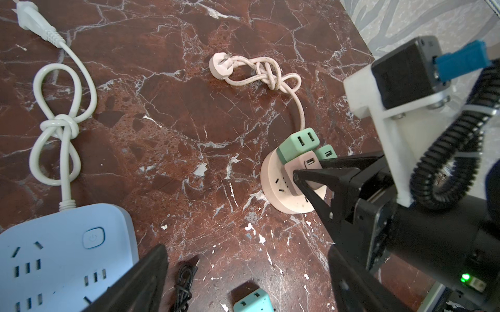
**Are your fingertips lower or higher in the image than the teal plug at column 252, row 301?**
higher

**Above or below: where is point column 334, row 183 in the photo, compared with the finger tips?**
above

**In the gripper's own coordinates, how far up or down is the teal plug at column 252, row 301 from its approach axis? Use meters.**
down 0.14m

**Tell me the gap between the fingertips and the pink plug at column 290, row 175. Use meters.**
0.14m

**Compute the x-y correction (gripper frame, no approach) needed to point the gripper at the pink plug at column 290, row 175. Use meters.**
right 0.05m, down 0.03m

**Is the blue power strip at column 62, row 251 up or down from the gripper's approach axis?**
down

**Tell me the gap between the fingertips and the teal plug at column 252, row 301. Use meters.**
0.15m

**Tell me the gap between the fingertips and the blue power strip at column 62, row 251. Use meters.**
0.17m

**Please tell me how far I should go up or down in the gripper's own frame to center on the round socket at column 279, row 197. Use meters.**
down 0.07m

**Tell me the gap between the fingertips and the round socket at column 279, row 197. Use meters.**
0.16m

